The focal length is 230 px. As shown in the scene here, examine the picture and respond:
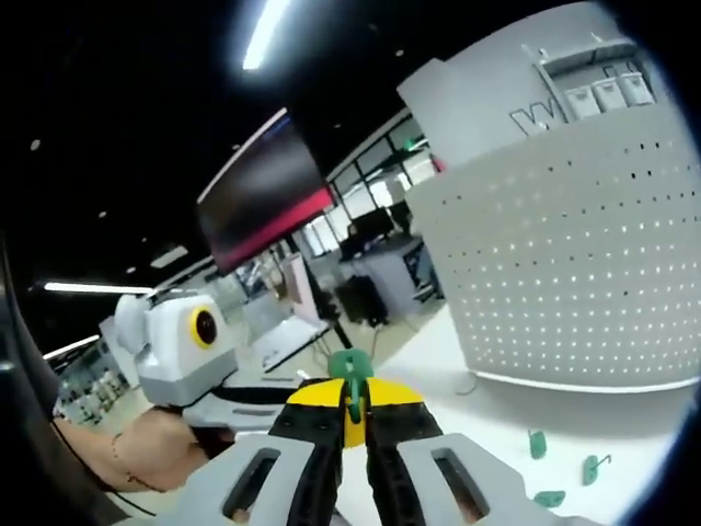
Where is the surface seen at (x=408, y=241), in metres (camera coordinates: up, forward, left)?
(0.339, 2.605, -0.611)

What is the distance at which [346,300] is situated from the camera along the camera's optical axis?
2.835 metres

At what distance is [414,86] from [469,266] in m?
2.986

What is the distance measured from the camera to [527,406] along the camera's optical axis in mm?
249

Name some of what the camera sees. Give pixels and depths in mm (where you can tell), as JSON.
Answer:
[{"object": "red band", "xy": [302, 212]}, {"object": "table", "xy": [471, 411], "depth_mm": 311}, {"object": "green hook", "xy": [351, 367], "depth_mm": 121}]

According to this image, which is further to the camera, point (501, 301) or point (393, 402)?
point (501, 301)

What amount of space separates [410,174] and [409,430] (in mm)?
4187

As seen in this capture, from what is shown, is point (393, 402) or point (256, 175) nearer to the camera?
point (393, 402)

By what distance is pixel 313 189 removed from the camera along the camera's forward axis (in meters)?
0.579

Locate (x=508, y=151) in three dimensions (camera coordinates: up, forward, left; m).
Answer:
(0.130, 0.187, -0.168)

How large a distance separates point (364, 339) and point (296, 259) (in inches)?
77.51

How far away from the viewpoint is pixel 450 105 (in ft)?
6.574

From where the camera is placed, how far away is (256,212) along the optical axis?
667 mm

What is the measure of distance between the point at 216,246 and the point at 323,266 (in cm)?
456.1

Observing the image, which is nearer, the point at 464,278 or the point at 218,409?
the point at 218,409

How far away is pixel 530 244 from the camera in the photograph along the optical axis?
8.54 inches

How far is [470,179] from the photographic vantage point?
0.798ft

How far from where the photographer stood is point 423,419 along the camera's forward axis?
0.222ft
